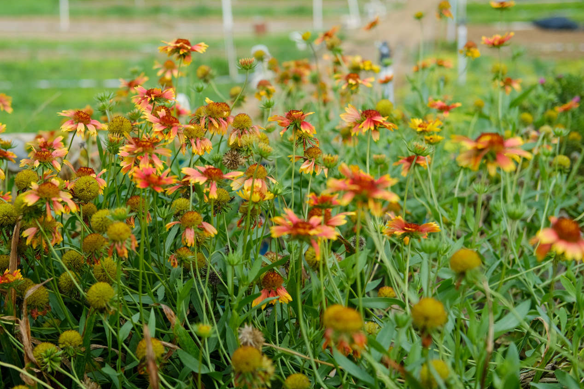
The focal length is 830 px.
Question: how big is the red and yellow flower at <492, 153> lengthwise
Reply in plain English.
Answer: The estimated length of the red and yellow flower at <492, 153> is 70 millimetres.

Question: Measure how far the dry grass blade at <26, 325> and the red and yellow flower at <492, 153> are from each other. Reply in plain English.
Answer: The distance separating the dry grass blade at <26, 325> and the red and yellow flower at <492, 153> is roughly 528 millimetres.

